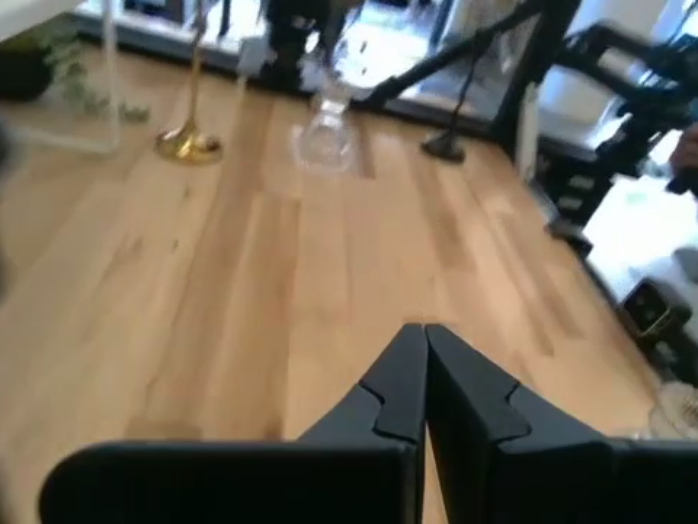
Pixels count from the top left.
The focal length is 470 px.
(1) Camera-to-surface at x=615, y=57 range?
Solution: Approximately 32.4 inches.
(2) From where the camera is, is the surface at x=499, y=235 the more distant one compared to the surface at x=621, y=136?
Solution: No.
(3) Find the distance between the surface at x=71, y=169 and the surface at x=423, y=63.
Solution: Estimated: 19.4 inches.
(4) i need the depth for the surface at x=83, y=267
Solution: Roughly 13.4 inches from the viewpoint.
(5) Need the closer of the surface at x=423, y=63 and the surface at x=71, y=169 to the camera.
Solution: The surface at x=71, y=169.
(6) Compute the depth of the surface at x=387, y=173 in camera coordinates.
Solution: That's 23.0 inches.
